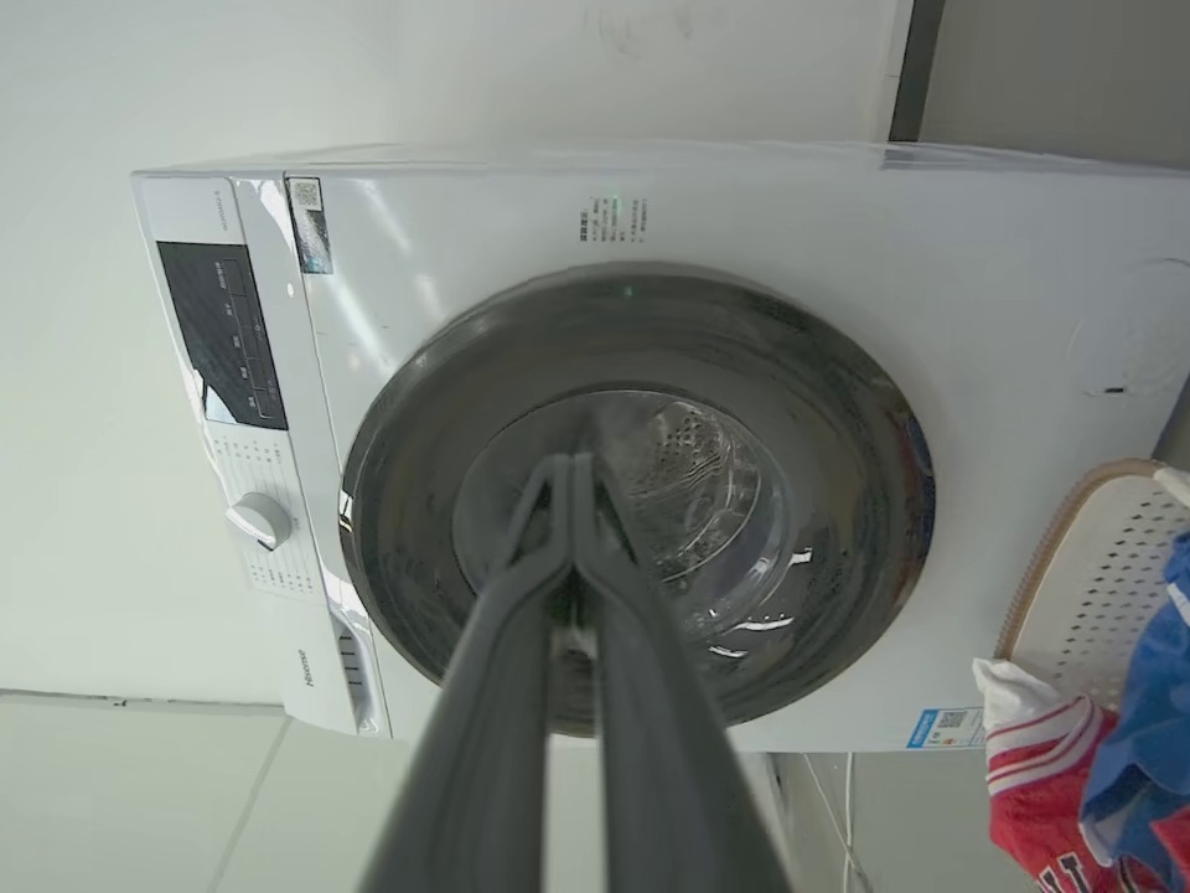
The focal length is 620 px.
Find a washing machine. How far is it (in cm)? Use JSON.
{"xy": [945, 342], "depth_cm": 45.7}
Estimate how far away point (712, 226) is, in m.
0.420
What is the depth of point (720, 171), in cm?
40.4
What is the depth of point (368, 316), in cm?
45.8
